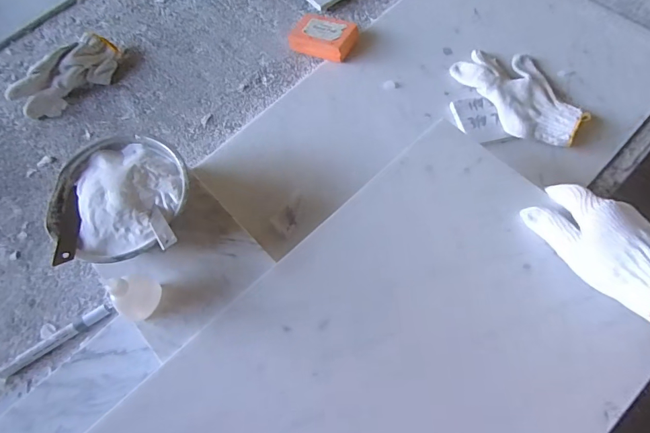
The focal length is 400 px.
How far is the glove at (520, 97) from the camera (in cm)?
55.4
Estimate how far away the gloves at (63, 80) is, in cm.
62.4
